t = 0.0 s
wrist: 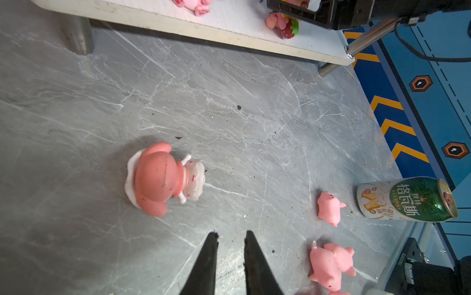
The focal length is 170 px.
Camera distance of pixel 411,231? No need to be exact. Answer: 45 centimeters
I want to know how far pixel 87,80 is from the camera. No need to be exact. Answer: 16 centimeters
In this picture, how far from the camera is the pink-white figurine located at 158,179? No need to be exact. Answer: 13 centimeters
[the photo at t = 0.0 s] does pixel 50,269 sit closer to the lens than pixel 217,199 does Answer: Yes
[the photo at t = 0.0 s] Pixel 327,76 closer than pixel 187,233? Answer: No
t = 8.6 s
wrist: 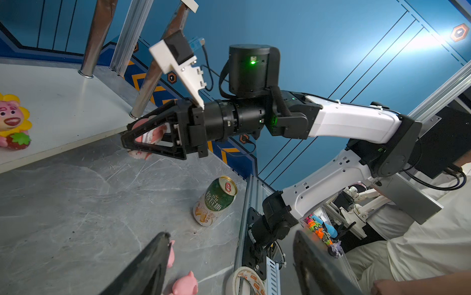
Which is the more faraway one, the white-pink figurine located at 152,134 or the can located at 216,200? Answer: The can
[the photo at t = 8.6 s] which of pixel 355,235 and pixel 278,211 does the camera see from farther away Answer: Pixel 355,235
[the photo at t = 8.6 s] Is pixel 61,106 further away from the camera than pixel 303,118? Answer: Yes
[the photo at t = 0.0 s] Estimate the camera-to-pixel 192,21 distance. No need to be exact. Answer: 16 centimeters
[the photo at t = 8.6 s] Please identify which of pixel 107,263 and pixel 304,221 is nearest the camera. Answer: Pixel 107,263
